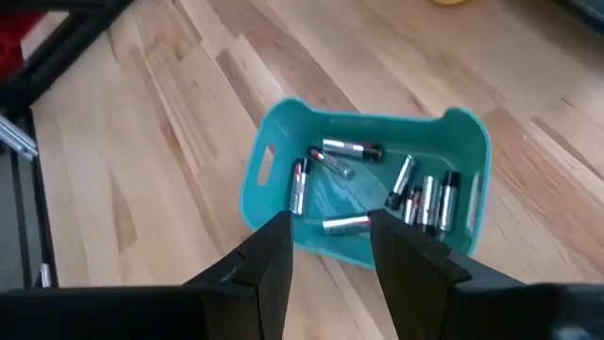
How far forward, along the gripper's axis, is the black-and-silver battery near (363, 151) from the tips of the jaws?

~14.4 cm.

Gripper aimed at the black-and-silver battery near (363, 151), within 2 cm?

Nope.

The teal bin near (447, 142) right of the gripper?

Yep.

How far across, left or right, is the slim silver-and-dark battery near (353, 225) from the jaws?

2.6 cm to the right.

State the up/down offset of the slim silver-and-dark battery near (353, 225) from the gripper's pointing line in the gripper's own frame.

6.7 cm down.

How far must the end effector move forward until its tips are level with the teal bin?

~11.9 cm.

